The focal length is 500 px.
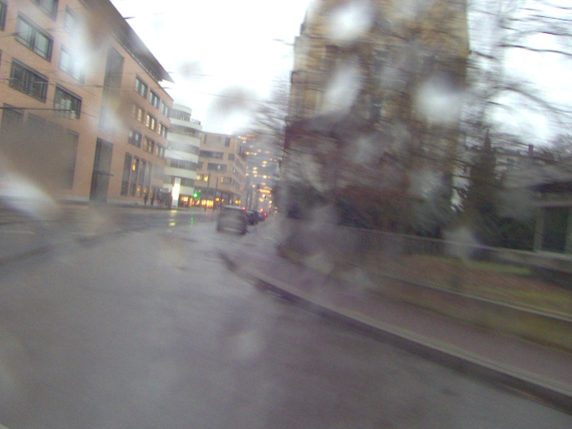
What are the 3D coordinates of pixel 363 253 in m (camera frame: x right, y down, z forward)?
(1.72, 0.85, 11.46)

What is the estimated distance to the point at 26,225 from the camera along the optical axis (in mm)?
15670

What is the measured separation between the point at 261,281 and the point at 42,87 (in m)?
39.6

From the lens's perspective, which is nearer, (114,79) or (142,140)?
(114,79)

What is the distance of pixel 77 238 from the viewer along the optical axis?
14.1 meters

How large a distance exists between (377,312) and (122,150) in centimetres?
6108

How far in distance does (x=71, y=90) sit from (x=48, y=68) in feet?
14.9

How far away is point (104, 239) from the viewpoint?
14.8 meters

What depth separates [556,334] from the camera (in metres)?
7.70

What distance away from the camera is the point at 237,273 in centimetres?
1194

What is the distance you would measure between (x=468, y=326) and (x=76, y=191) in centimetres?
4979

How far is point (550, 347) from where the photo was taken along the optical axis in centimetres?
754

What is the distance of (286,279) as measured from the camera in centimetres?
1117

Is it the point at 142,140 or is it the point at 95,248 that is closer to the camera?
the point at 95,248

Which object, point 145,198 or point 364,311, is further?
point 145,198

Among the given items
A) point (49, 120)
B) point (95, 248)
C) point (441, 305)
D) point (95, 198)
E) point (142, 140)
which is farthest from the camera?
point (142, 140)

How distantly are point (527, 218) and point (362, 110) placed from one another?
2824 centimetres

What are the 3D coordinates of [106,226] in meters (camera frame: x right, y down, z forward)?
(-7.46, 0.50, 20.19)

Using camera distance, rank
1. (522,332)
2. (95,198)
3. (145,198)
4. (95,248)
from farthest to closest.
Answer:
(145,198) > (95,198) > (95,248) > (522,332)

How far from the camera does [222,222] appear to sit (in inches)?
1206

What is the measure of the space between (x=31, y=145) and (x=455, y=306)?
41.1m

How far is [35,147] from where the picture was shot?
41766mm

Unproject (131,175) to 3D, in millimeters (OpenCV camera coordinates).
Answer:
(-22060, -5405, 69593)
